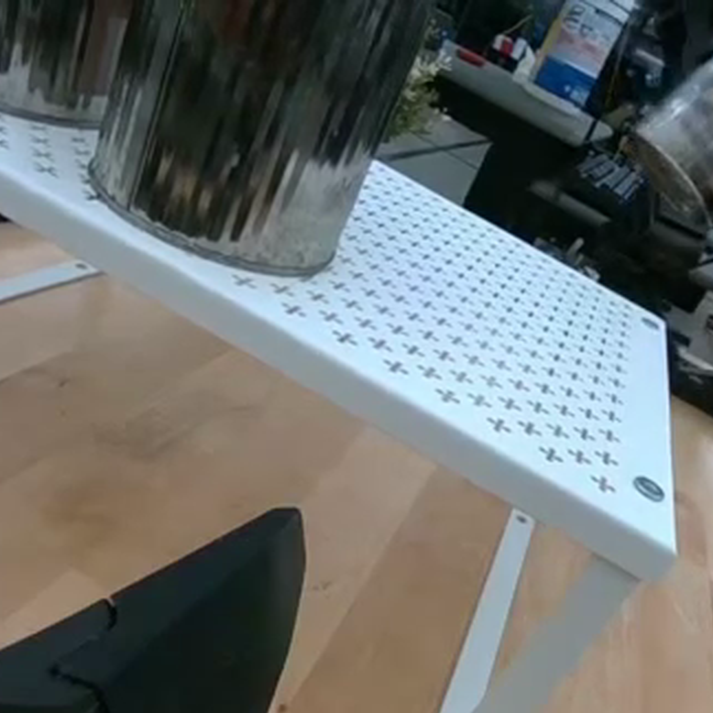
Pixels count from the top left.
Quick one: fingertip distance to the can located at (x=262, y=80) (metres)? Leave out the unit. 0.136
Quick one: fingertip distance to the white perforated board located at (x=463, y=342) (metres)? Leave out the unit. 0.128
